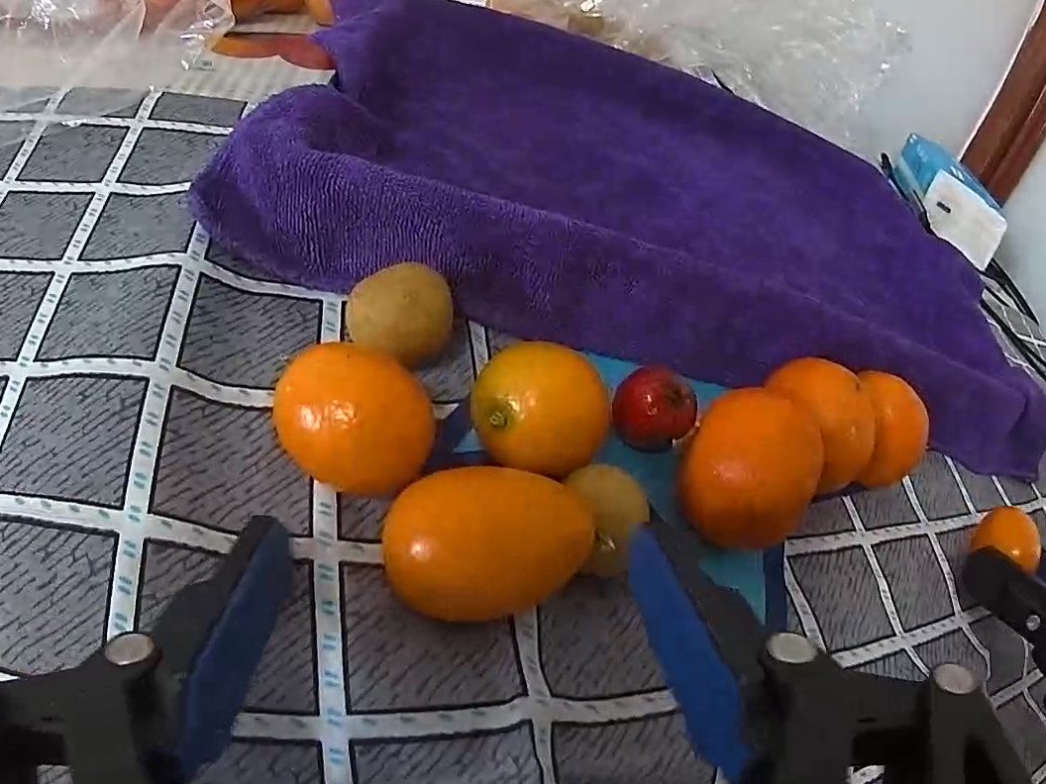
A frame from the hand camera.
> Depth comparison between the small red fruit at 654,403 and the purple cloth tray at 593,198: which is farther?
The purple cloth tray, I'd say.
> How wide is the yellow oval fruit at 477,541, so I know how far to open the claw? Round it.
I'd put it at 4 centimeters.
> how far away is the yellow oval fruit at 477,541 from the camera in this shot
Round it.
It's roughly 11 centimeters from the lens.
